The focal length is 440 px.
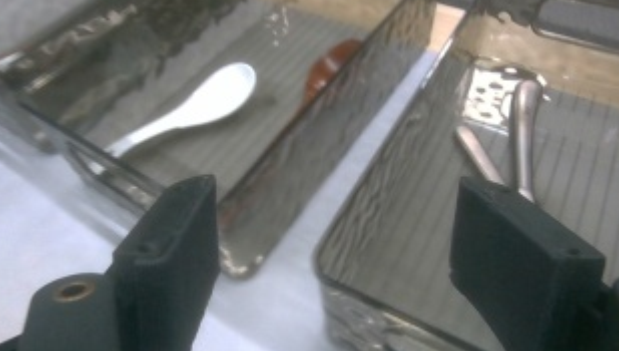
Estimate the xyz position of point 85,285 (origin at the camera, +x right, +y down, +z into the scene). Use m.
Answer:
(-0.034, 0.017, 0.065)

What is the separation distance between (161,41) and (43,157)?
123 mm

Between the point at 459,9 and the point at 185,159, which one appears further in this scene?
the point at 459,9

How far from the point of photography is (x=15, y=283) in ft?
0.834

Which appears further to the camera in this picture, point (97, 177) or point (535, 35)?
point (535, 35)

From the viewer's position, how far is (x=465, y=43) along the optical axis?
0.288 metres

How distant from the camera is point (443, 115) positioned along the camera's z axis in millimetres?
314

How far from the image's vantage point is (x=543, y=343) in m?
0.073

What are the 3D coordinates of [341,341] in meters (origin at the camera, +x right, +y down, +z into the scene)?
(0.016, 0.083, 0.218)

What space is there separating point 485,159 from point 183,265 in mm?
253

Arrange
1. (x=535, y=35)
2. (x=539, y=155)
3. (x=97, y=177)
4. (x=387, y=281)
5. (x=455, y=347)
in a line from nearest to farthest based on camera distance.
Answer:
(x=455, y=347), (x=387, y=281), (x=97, y=177), (x=539, y=155), (x=535, y=35)

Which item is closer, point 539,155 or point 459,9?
point 539,155

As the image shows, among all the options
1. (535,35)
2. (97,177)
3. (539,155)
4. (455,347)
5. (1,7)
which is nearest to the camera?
(455,347)

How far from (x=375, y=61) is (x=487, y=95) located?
0.104 m

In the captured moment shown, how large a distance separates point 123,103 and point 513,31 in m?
0.289

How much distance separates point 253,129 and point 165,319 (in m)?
0.254

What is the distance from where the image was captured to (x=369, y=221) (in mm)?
229

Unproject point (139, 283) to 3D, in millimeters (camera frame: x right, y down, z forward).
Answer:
(-26, 17, 66)

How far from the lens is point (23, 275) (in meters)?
0.257

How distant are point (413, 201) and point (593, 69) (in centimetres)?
17.4

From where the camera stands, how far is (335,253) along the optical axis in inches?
7.46

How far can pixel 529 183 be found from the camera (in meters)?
0.273

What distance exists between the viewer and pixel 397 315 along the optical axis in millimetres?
154
